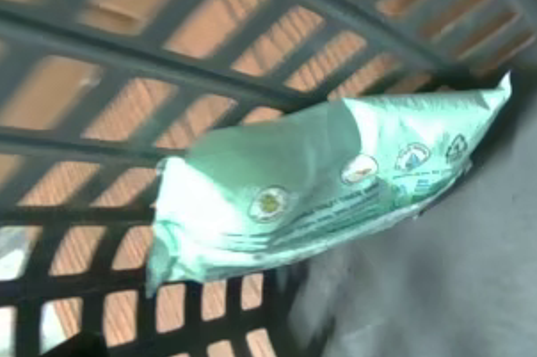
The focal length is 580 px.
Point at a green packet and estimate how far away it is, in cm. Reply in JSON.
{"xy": [288, 185], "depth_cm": 17.0}
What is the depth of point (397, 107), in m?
0.189
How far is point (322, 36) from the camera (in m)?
0.159
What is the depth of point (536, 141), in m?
0.234
